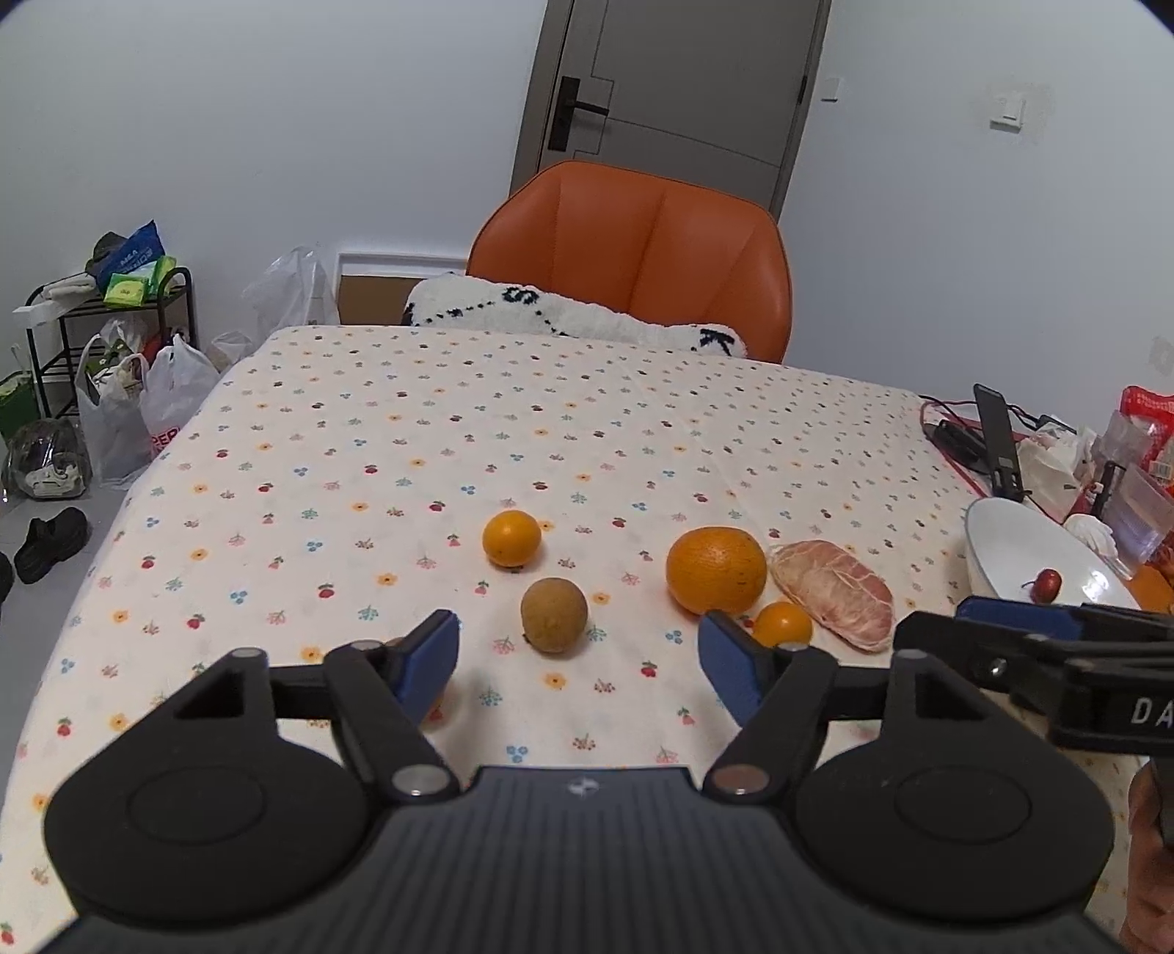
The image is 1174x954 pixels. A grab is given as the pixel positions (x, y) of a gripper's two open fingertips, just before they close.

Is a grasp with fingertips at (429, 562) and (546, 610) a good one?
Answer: No

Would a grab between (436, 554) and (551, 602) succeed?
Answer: No

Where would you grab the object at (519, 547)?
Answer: [[437, 561], [573, 539]]

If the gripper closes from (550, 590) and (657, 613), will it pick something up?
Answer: No

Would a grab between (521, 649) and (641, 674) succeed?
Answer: No

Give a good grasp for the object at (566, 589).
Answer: [[493, 613], [608, 641]]

